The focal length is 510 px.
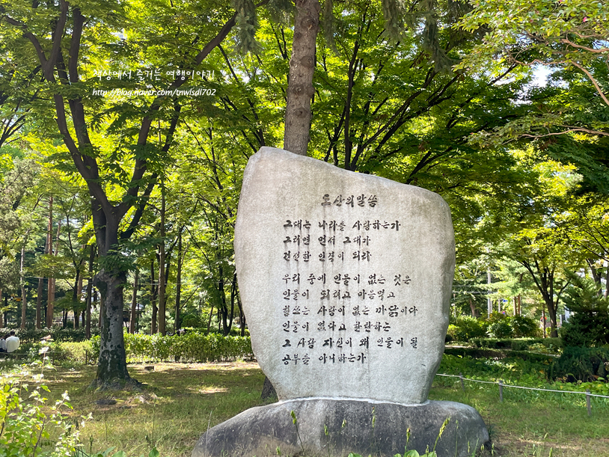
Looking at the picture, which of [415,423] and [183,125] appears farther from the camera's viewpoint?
[183,125]

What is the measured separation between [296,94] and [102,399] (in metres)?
6.43

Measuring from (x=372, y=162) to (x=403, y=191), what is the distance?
588cm

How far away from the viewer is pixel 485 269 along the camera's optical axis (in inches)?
1187

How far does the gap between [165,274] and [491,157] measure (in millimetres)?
14699

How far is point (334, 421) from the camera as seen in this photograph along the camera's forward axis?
5.63m

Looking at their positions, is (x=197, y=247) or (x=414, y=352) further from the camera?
(x=197, y=247)

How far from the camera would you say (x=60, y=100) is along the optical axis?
10352mm

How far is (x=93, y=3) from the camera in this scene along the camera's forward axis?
9.13 m

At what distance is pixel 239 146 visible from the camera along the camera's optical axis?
44.4 ft

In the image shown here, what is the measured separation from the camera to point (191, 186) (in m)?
17.5

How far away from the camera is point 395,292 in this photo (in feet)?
20.3

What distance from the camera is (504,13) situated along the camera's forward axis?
20.4ft

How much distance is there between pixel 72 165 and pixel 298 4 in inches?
225

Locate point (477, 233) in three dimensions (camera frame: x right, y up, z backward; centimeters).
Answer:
(576, -17, -1665)

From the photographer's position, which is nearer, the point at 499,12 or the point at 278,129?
the point at 499,12

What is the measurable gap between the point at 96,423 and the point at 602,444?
678 centimetres

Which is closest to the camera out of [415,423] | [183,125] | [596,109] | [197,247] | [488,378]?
[415,423]

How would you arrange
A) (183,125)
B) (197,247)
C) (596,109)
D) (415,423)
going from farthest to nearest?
(197,247) > (183,125) > (596,109) > (415,423)

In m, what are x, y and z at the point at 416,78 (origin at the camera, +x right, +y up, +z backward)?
(2.57, 3.43, -11.53)

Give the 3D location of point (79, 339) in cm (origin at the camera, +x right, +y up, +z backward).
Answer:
(-1051, -522, -2429)

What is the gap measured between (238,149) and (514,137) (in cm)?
746

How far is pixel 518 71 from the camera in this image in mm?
10712
